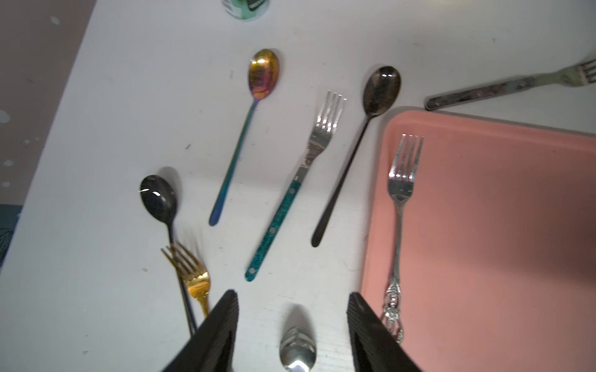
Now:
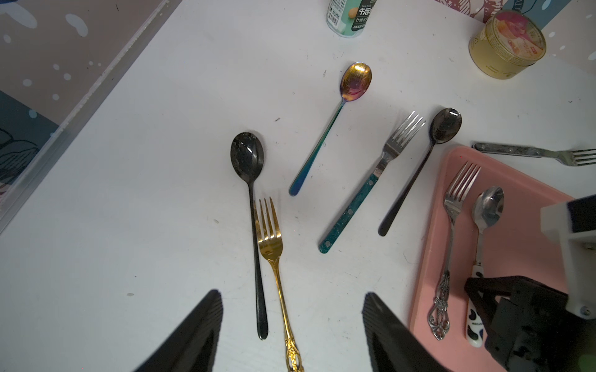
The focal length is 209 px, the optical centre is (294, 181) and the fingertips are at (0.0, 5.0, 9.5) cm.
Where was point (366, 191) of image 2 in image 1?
[288, 202]
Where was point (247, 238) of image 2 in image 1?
[175, 280]
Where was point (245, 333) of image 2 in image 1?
out of view
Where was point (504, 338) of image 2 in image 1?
out of view
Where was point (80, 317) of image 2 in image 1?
out of view
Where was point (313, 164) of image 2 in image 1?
[231, 185]
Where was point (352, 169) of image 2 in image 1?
[275, 178]
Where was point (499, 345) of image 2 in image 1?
out of view
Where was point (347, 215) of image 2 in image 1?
[270, 235]
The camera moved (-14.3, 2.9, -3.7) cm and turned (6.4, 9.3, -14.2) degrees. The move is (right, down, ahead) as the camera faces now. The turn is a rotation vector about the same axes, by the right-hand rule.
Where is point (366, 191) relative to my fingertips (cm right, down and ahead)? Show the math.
Same point in image 1: (288, 202)
Lens distortion: small
Without the rotation = (288, 202) rotated by (-6.4, -9.3, 14.2) degrees = (245, 220)
Disparity in x = 245 - 366 = -121 px
Pixels from centre = 245 - 294 = -49 px
Depth = (focal length · move right - pixels from centre · move ahead) / disparity = (209 · (-14.3) - (-49) · (-3.7)) / (-121) = (-2988.7 - 181.3) / (-121) = -3170 / (-121) = 26.2 cm
Right of the camera ≈ 9.1 cm
Down from the camera ≈ 1.1 cm
Offset = (right, down, depth) - fingertips = (9.1, 1.1, 26.2) - (0.0, 5.0, 9.5) = (9.1, -3.9, 16.7) cm
If I closed now, would that point be between the fingertips? no
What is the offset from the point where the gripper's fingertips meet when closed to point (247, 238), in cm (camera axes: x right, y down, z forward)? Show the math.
Same point in image 1: (175, 280)
Lens distortion: small
Without the rotation = (175, 280) rotated by (-6.4, -9.3, 14.2) degrees = (87, 282)
Disparity in x = 87 - 247 = -160 px
Pixels from centre = 87 - 294 = -207 px
Depth = (focal length · move right - pixels from centre · move ahead) / disparity = (209 · (-14.3) - (-207) · (-3.7)) / (-160) = (-2988.7 - 765.9) / (-160) = -3754.6 / (-160) = 23.5 cm
Right of the camera ≈ -5.3 cm
Down from the camera ≈ 5.9 cm
Offset = (right, down, depth) - fingertips = (-5.3, 5.9, 23.5) - (0.0, 5.0, 9.5) = (-5.3, 0.9, 14.0) cm
If I closed now, would that point be between the fingertips? no
